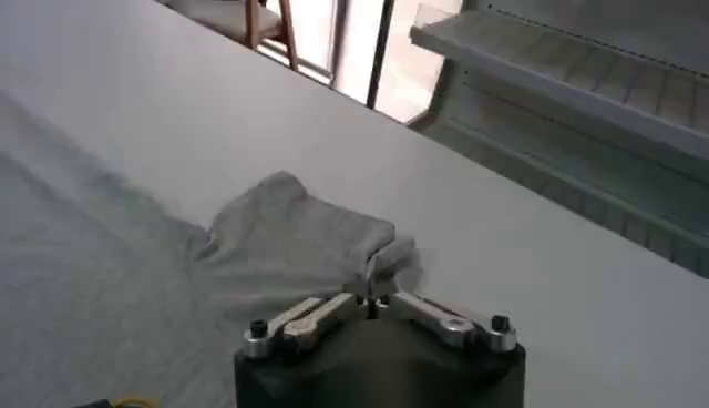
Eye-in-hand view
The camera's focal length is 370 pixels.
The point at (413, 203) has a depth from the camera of 26.8 centimeters.
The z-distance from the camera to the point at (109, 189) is 24.1 centimeters.
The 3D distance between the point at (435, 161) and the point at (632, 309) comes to 16.9 centimeters.
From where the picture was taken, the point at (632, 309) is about 22.6 centimeters away.
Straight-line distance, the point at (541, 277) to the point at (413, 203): 9.7 centimeters.
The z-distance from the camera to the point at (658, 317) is 22.4 centimeters.
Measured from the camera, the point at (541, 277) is 23.5 centimeters away.
